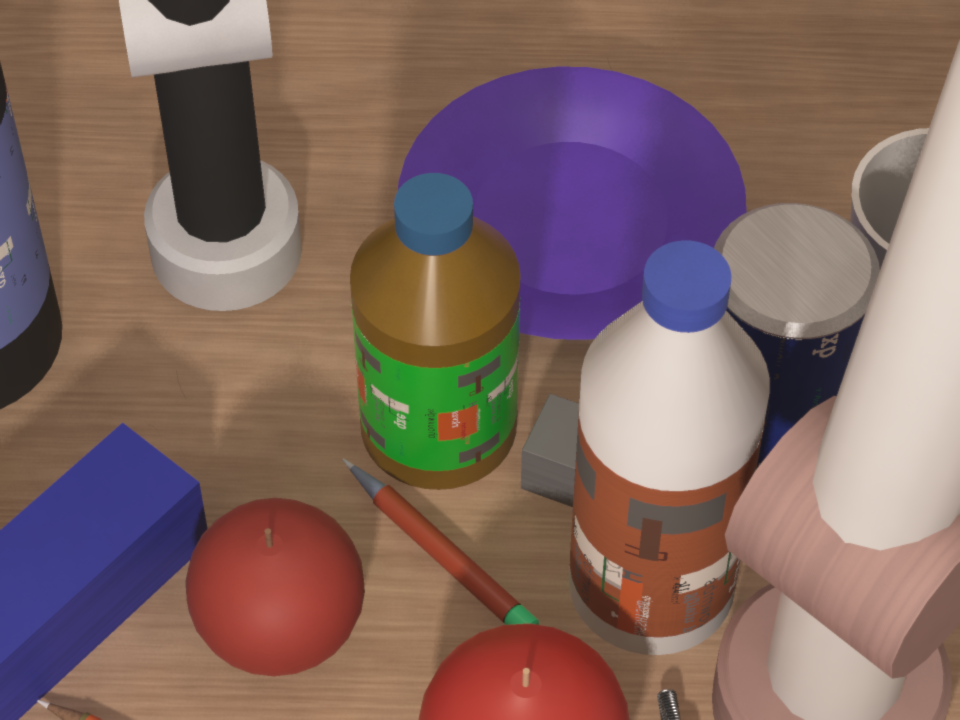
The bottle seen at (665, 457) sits 87 cm from the camera.
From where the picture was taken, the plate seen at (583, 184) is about 112 cm away.
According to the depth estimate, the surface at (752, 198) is 112 cm from the camera.
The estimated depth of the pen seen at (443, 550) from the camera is 100 cm.
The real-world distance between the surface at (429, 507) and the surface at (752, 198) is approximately 22 cm.
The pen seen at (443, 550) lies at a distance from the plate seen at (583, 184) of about 21 cm.
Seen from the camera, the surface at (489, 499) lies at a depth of 103 cm.
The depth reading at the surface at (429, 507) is 103 cm.
